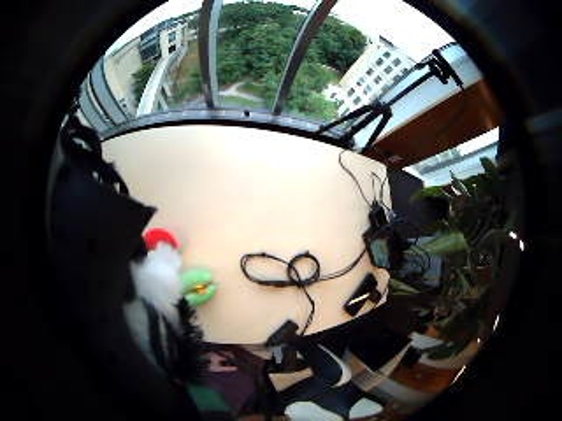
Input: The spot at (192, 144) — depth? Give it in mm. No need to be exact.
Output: 289
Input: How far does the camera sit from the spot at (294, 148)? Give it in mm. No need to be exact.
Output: 362
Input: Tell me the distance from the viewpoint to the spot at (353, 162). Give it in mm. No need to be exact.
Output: 413
